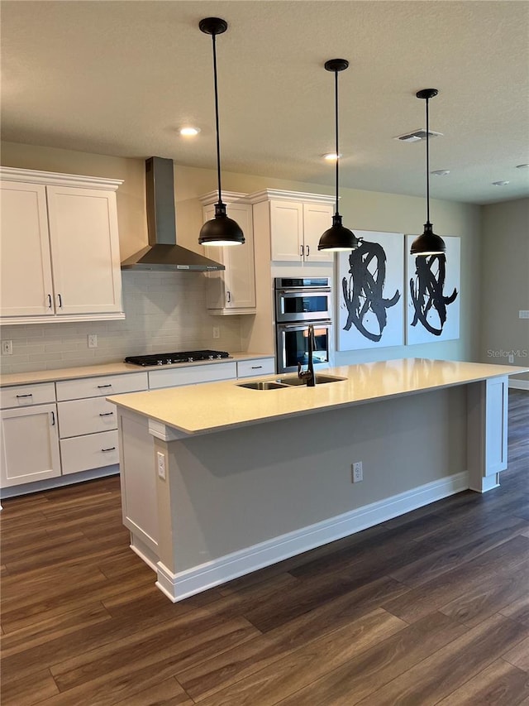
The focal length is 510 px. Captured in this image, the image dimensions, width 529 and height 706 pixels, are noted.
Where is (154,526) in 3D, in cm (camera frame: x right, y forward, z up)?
(-57, 267, -90)

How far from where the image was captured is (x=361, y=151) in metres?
4.69

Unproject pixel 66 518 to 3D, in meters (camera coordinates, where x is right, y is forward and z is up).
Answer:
(-1.35, 3.51, -1.13)

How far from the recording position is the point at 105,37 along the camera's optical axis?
2559 millimetres

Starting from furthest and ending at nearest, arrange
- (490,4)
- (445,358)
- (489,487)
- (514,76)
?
(445,358)
(489,487)
(514,76)
(490,4)

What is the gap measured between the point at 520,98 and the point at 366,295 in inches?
126

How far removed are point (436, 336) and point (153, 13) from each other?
238 inches

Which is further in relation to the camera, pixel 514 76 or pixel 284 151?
pixel 284 151

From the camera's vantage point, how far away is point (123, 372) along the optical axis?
421cm

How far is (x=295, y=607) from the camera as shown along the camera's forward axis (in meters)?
2.42

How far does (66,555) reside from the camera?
2988 millimetres

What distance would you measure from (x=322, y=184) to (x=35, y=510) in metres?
4.58

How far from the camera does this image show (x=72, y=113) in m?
3.54

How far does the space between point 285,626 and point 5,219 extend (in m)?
3.38

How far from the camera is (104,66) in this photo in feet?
9.39

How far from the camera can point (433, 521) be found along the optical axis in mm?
3305

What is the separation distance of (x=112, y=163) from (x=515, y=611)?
14.6 ft

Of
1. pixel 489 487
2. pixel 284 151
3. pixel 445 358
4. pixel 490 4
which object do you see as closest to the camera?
pixel 490 4

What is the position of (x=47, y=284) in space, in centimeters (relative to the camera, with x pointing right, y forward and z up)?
(-172, 407, 54)

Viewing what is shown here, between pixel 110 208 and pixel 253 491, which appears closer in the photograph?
pixel 253 491

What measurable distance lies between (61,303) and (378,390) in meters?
2.64

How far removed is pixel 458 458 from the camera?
383 centimetres

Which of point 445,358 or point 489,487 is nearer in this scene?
point 489,487
